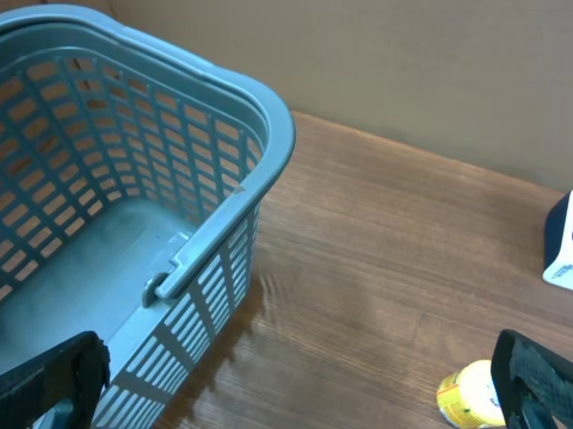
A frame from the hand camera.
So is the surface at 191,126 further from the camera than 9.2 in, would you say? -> yes
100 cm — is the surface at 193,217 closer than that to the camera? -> yes
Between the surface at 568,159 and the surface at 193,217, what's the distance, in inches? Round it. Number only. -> 22
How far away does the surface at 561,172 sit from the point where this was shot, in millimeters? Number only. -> 594
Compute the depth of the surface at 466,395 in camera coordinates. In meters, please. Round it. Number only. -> 0.37
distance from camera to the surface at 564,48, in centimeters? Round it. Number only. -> 46
